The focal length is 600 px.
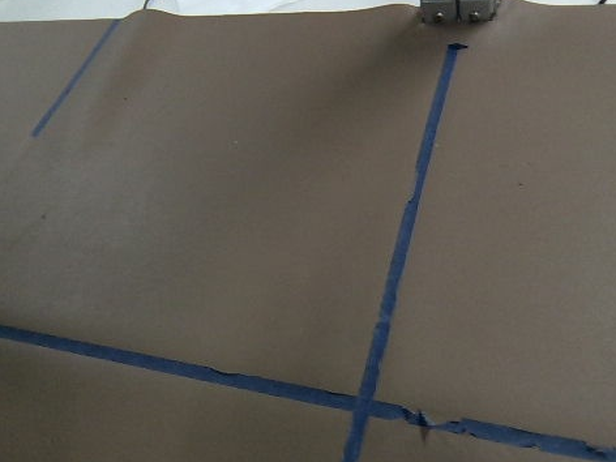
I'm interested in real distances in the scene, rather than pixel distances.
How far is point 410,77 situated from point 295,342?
0.268 m

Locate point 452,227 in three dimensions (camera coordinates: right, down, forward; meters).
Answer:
(0.103, -0.002, 0.432)

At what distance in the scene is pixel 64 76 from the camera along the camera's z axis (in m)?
0.675

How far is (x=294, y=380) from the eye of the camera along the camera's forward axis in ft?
1.274

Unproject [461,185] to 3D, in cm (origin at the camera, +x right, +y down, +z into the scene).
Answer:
(11.5, -3.4, 45.3)

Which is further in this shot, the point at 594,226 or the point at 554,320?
the point at 594,226

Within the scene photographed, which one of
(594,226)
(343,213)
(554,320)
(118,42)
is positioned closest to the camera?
(554,320)

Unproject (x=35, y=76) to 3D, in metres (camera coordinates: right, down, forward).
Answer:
(-0.307, -0.174, 0.689)

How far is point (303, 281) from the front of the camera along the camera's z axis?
1.423 ft

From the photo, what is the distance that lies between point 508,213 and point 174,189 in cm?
27.6

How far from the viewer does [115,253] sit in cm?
49.5

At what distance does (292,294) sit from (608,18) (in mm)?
366

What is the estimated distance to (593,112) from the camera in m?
0.465

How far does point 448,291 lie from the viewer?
401 millimetres

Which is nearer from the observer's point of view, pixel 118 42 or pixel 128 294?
pixel 128 294

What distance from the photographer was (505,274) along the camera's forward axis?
1.310ft

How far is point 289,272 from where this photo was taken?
1.449 feet

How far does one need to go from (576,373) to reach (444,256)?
11.4cm

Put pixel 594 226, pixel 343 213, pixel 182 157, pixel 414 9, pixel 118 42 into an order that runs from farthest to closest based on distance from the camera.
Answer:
pixel 118 42, pixel 414 9, pixel 182 157, pixel 343 213, pixel 594 226

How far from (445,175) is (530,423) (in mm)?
197

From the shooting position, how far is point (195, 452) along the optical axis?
37.5 centimetres

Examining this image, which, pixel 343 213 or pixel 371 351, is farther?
pixel 343 213

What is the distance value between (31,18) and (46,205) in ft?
1.945
